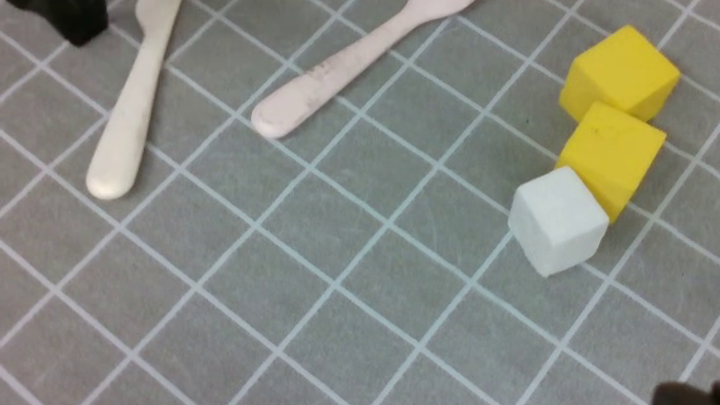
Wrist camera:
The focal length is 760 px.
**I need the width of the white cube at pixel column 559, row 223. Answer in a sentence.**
I'd say 4.1 centimetres.

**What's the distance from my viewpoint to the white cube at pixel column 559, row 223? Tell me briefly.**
About 33.0 centimetres from the camera.

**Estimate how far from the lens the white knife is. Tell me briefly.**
About 36.6 centimetres.

